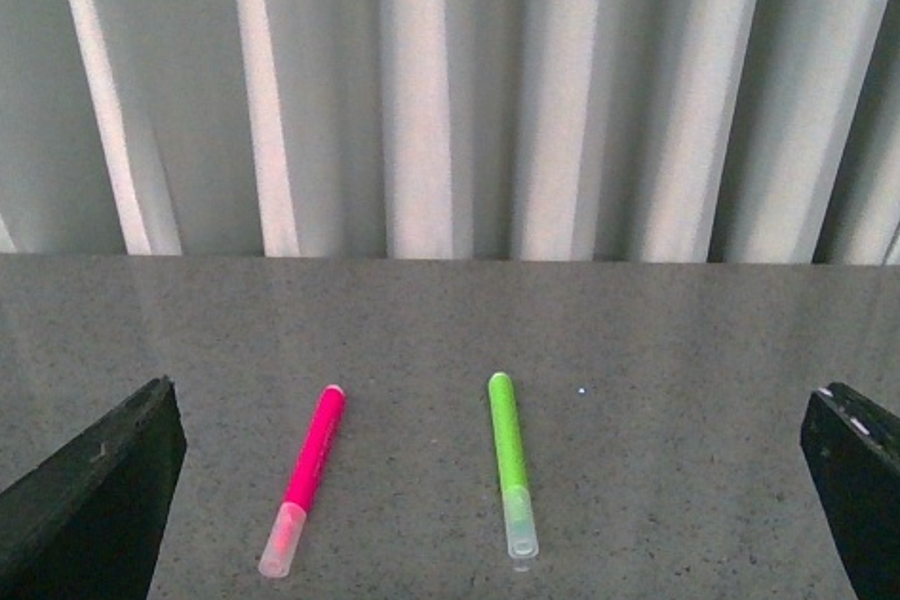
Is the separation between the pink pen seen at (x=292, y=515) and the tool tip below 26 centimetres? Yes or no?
No
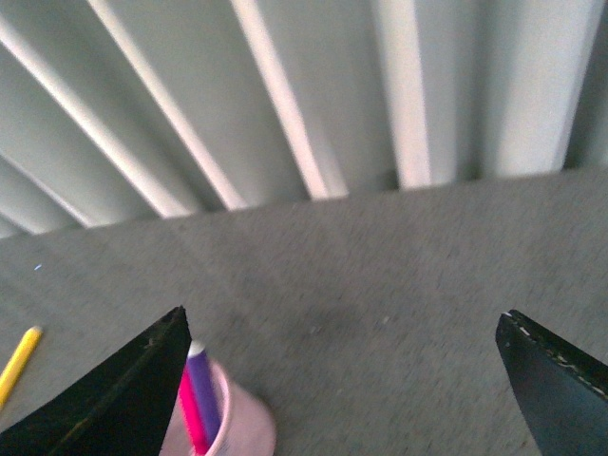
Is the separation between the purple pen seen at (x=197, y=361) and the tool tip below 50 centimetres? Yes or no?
Yes
